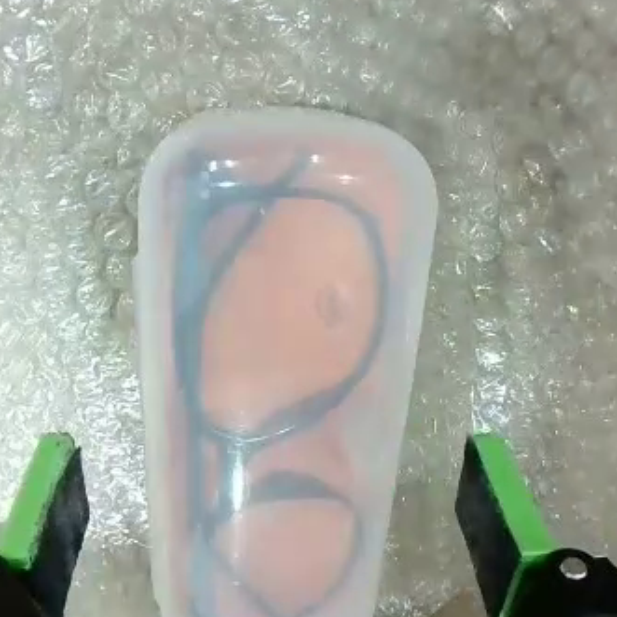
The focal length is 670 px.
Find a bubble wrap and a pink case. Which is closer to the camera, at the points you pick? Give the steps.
Bubble wrap: at (567, 90), depth: about 12.5 cm
Pink case: at (286, 407), depth: about 14.9 cm
Comparison: 12.5 < 14.9
Answer: bubble wrap
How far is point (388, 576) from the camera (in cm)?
18.5
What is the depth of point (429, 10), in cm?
13.6
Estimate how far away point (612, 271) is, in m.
0.131
